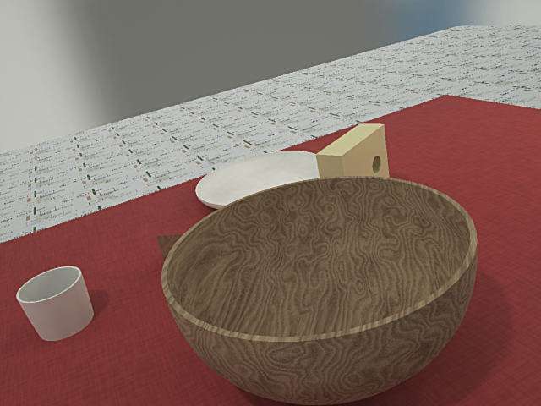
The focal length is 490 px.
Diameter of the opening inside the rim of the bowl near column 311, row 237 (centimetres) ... 15.9 cm
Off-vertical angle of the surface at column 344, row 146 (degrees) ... 89°
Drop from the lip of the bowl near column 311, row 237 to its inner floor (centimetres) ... 7.5 cm
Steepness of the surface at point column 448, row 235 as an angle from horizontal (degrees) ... 80°
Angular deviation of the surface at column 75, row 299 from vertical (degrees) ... 4°
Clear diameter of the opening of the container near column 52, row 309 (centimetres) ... 4.4 cm
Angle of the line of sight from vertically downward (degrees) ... 66°
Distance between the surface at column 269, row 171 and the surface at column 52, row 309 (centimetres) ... 30.7 cm
